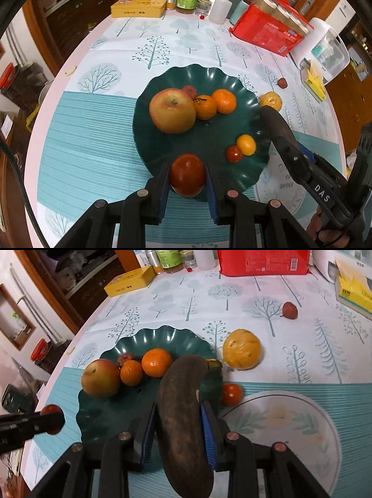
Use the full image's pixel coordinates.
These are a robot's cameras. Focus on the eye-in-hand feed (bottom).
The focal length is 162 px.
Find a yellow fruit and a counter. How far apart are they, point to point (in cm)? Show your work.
Yellow fruit: at (241, 349), depth ≈ 18.7 cm
Counter: at (309, 366), depth ≈ 18.3 cm
Gap across the image ≈ 12.0 cm
Depth gap = 18.7 - 18.3 = 0.4 cm
Straight-line distance = √(gap across the image² + depth gap²) = √(12.0² + 0.4²) = 12.0 cm
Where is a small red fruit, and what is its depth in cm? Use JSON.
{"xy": [289, 310], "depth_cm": 23.0}
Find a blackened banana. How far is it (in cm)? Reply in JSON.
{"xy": [183, 419], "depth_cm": 9.9}
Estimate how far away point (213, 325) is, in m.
0.290
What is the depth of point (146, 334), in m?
0.293
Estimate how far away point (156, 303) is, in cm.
40.2
